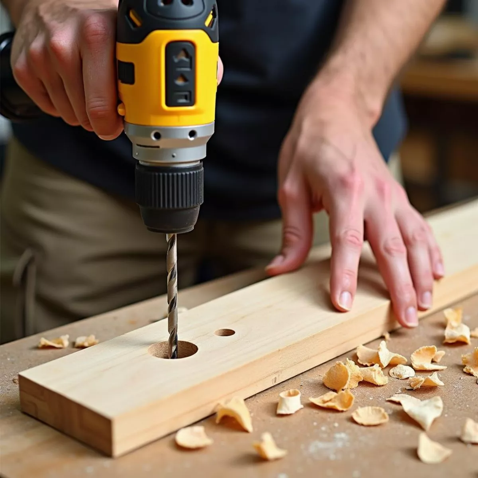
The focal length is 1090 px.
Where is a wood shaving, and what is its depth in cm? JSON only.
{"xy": [379, 356], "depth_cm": 86.3}
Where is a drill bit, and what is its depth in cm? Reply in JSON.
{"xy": [172, 295], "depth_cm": 82.2}
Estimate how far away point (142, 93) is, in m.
0.761
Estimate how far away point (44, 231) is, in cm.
118.8
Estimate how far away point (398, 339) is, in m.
0.925
